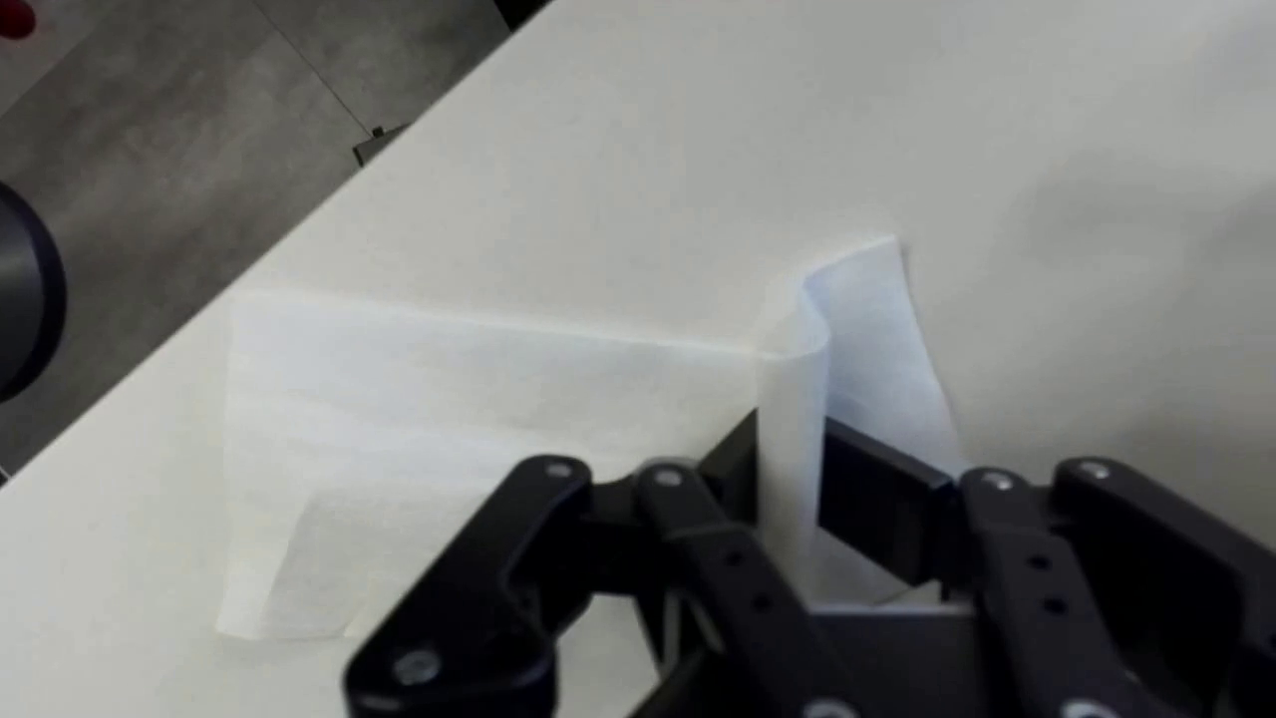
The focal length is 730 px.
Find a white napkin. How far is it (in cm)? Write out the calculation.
Position in the image: (392, 402)
Edges: (225, 464), (948, 414)
Size in pixels = √((948 − 225)² + (464 − 414)²) = 725 px
Real size ≈ 17.6 cm
Distance from the camera = focal length × real size ÷ size in pixels = 730 × 17.6 ÷ 725 = 17.7 cm
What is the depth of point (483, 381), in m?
0.176
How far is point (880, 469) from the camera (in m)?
0.136
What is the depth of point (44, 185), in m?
1.081
